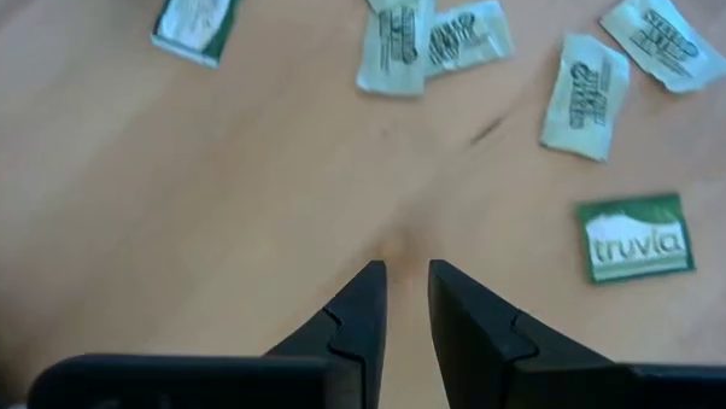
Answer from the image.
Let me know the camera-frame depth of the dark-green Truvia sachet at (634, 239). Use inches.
It's roughly 7.6 in from the lens.
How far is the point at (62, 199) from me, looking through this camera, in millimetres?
210 mm or so.
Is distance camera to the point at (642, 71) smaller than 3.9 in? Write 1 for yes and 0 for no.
0
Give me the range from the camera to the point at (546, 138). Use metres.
The depth is 0.202 m.
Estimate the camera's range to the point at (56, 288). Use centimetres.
Somewhere near 20.5 cm.
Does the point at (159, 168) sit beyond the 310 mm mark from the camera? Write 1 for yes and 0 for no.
0
